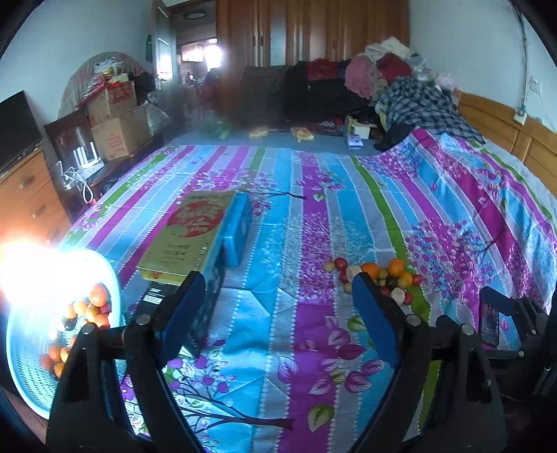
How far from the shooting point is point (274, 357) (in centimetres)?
28.8

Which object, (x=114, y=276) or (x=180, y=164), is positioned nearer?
(x=114, y=276)

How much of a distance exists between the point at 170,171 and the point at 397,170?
1.029m

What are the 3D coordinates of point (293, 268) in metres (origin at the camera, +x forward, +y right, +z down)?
(0.452, 0.041, 0.101)

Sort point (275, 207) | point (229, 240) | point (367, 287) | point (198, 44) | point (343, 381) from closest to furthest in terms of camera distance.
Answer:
1. point (367, 287)
2. point (343, 381)
3. point (229, 240)
4. point (275, 207)
5. point (198, 44)

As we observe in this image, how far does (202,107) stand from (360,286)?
8.408 ft

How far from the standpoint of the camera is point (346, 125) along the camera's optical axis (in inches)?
54.95

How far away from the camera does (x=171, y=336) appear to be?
73mm

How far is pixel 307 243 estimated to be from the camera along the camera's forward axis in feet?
1.692

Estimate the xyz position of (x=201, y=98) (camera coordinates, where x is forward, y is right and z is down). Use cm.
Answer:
(203.9, -83.8, -139.5)

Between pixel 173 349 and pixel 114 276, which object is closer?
pixel 173 349

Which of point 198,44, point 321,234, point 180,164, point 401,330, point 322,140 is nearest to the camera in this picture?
point 401,330

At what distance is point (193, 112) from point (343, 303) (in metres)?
2.511

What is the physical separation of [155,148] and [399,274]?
209.2 cm

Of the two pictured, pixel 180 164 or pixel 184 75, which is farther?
pixel 184 75

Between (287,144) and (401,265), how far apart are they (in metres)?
0.859

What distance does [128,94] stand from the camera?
4.090ft

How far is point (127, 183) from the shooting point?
0.731 meters

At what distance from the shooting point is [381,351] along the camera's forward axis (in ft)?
0.233

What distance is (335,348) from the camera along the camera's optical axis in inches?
12.01

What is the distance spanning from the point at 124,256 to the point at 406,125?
4.241 feet

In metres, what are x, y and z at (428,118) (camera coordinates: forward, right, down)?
(0.795, 0.786, -0.525)

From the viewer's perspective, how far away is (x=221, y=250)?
0.402m
